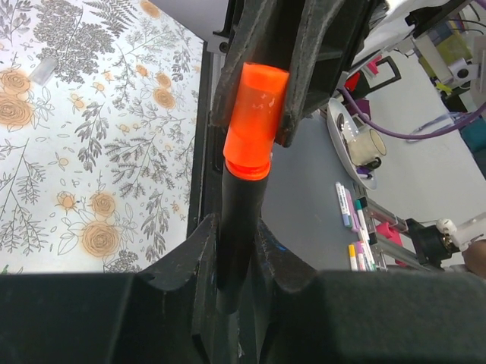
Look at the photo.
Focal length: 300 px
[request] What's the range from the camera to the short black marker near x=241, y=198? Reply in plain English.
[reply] I'd say 10.5 cm.
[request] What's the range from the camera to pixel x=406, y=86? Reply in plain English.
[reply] I'd say 250.6 cm.
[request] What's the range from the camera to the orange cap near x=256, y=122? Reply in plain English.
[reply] I'd say 9.0 cm.
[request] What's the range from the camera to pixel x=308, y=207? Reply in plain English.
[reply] I'd say 63.9 cm.
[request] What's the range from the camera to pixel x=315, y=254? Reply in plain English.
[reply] I'd say 58.5 cm.
